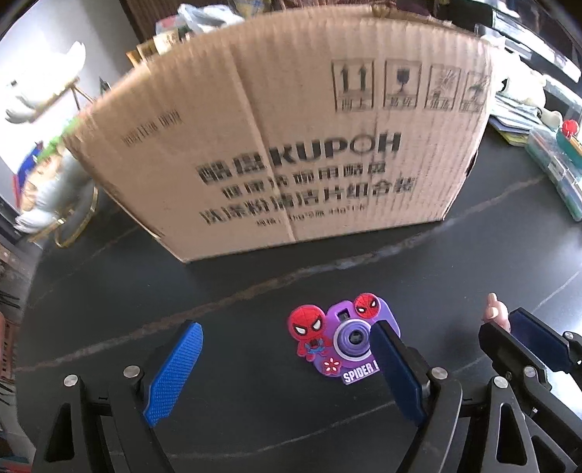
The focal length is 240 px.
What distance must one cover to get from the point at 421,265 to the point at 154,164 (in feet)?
0.61

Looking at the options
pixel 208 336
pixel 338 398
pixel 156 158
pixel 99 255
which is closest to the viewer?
pixel 156 158

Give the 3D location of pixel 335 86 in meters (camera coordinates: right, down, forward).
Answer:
(0.018, -0.061, 0.082)

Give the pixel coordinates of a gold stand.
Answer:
[58, 224]

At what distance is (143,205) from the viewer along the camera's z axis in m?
0.13

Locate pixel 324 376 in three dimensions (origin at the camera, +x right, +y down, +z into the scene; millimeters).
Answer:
(22, 88, 132)

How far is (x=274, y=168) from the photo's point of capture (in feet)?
0.39

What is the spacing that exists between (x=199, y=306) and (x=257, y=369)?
7.0 cm

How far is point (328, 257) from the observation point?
179 mm

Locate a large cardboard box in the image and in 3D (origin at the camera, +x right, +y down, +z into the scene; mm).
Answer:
[285,151], at (-3, -41, 110)

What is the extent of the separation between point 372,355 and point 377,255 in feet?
0.26

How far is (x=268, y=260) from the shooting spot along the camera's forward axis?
0.614ft

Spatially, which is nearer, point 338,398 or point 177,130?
point 177,130

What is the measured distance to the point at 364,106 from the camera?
9.0 centimetres

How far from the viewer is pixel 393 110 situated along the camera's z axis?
0.296 feet

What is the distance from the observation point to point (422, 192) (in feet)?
0.47

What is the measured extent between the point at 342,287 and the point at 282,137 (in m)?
0.11

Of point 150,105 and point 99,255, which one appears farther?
point 99,255

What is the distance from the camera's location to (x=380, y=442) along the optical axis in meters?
0.10
